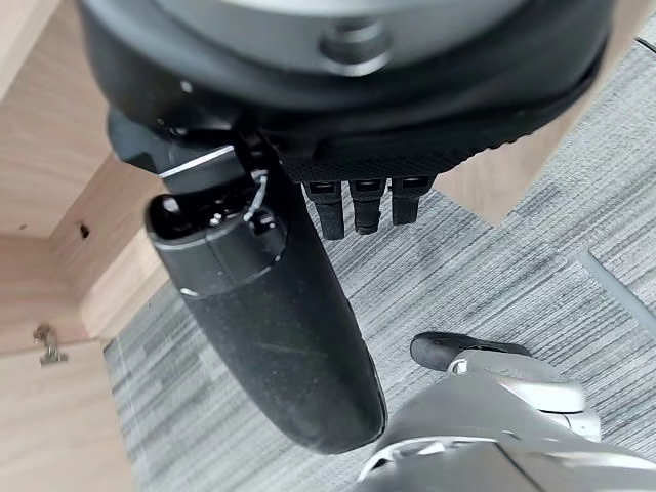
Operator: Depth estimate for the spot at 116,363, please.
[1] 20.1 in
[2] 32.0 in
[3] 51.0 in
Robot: 2
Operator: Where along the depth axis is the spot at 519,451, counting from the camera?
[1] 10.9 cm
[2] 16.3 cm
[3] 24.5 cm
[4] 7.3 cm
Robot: 1
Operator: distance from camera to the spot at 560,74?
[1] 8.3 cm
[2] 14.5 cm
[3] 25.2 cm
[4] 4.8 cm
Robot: 4
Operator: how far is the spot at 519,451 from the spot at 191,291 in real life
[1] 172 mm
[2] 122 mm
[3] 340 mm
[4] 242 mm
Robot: 2
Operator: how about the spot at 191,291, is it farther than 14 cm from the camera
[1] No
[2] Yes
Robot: 1
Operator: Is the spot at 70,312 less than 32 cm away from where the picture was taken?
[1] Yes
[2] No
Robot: 2
